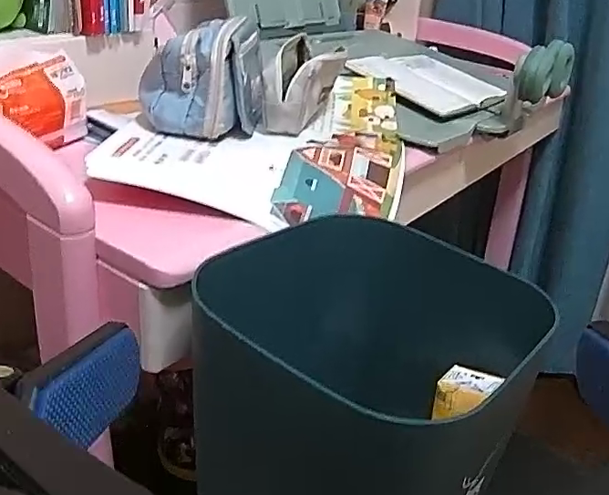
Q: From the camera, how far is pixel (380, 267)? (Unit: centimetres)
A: ~60.1 cm
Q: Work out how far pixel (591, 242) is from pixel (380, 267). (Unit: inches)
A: ~39.7 in
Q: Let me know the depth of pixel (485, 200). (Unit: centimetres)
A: ~158.5 cm
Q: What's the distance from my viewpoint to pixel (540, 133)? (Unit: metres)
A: ~1.250 m
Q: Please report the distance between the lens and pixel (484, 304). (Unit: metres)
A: ~0.549 m
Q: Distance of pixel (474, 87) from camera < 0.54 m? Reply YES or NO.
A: NO
